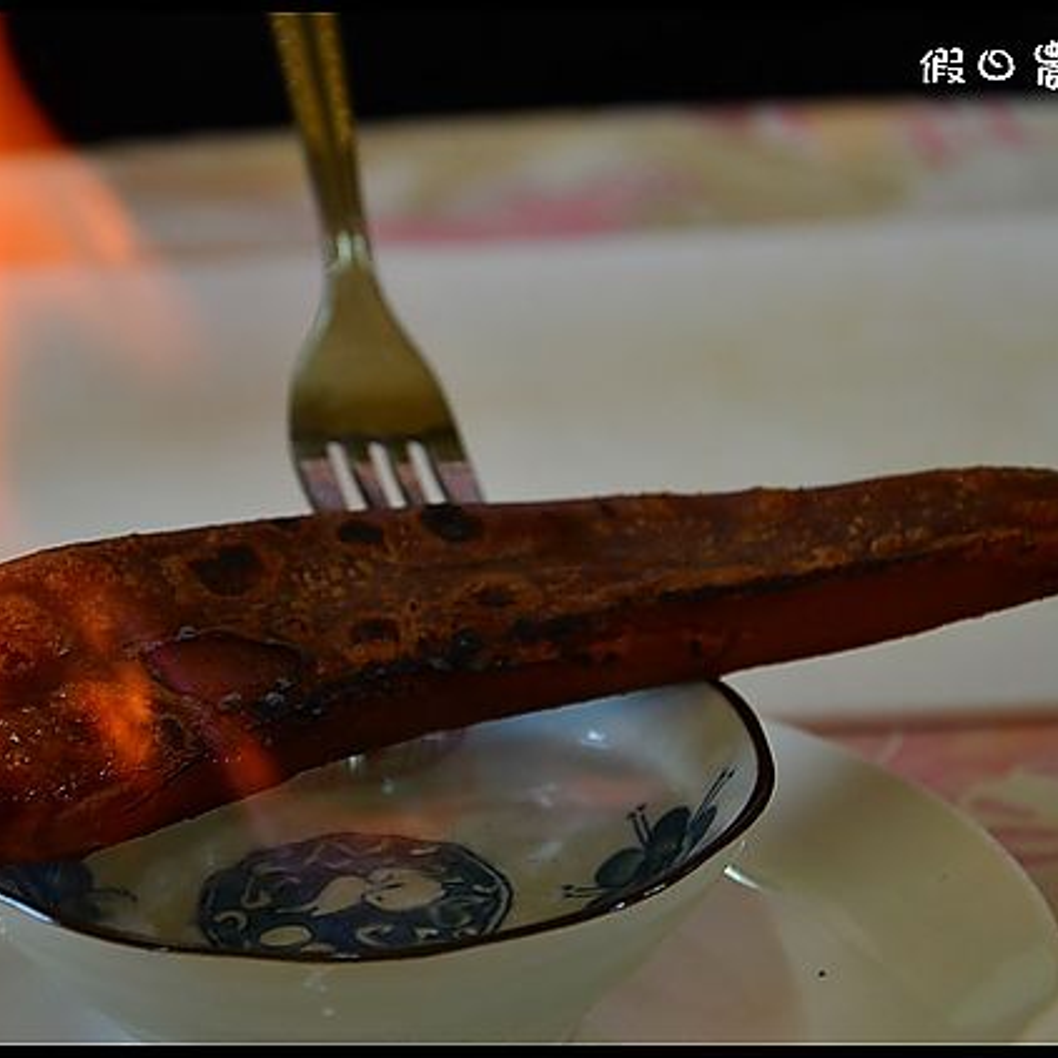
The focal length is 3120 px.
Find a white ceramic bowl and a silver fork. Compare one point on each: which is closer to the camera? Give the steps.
White ceramic bowl: pixel (414, 881), depth ≈ 35.3 cm
Silver fork: pixel (357, 329), depth ≈ 43.8 cm
Compare the depths: 35.3 < 43.8
Closer: white ceramic bowl
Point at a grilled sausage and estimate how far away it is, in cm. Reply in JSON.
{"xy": [424, 630], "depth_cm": 34.0}
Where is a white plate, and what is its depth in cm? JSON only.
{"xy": [738, 968], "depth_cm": 35.0}
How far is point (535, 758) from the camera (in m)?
0.377
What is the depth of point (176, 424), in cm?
53.6
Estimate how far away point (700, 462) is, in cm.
50.5
